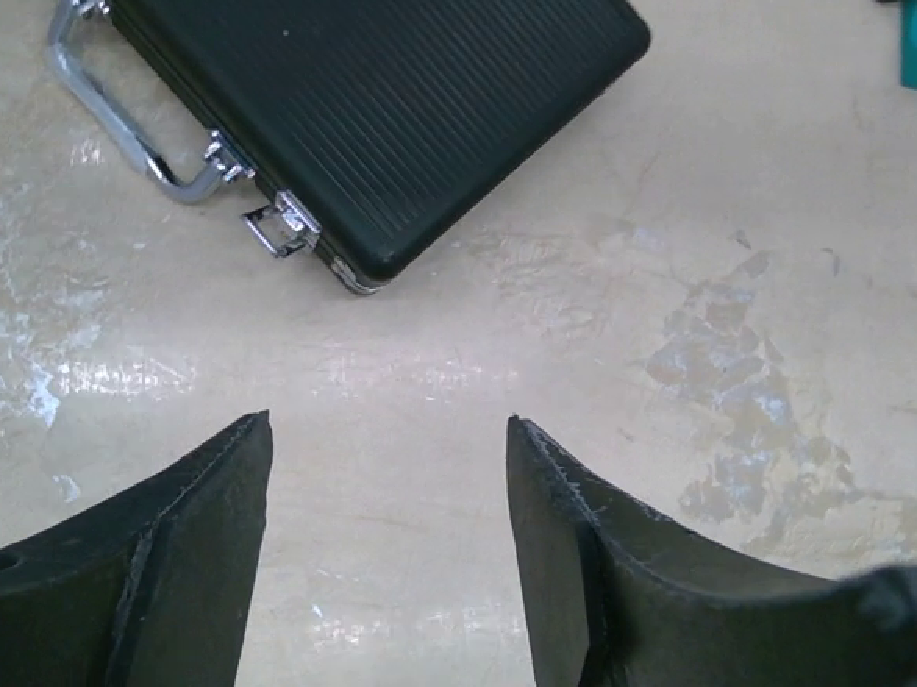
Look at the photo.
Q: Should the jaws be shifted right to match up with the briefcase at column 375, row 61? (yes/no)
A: No
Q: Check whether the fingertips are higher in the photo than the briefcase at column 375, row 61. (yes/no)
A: No
